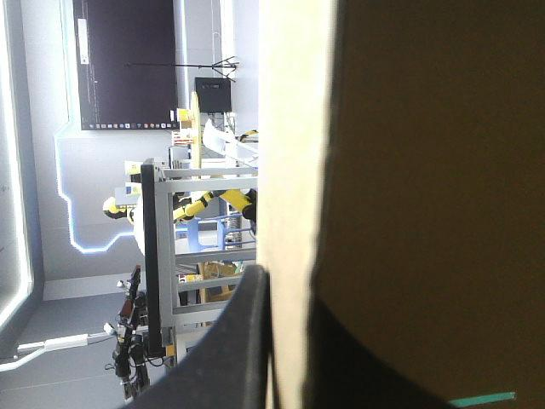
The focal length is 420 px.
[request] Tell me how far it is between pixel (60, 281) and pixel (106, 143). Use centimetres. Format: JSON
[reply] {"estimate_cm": 184.4}
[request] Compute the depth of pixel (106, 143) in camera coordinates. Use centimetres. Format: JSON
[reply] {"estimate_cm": 500.7}
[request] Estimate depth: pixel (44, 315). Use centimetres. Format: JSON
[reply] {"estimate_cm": 488.8}
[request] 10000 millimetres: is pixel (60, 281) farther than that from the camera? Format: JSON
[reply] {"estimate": false}
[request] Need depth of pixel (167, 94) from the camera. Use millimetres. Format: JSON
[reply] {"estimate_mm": 4959}
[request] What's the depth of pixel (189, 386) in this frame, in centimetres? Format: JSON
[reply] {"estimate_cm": 6.4}
